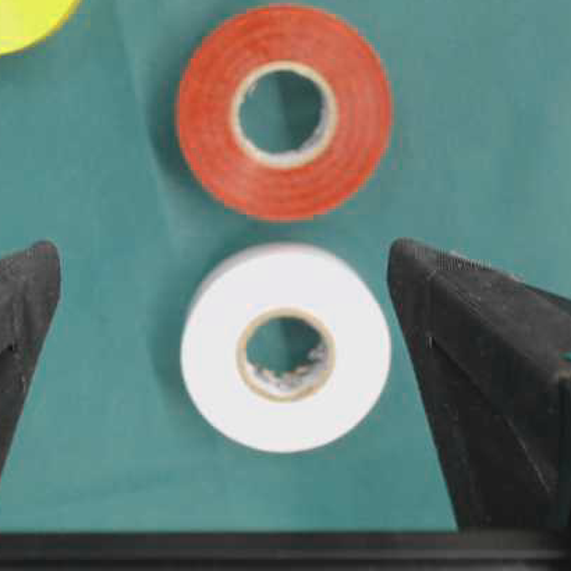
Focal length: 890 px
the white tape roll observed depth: 33.1 cm
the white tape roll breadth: 7.6 cm
